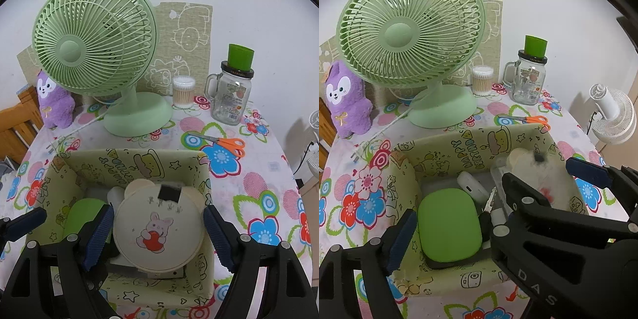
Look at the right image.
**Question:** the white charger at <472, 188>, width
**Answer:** 2.0 cm

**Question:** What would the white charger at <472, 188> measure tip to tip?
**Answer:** 5.0 cm

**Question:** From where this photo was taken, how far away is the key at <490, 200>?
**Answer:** 19.2 cm

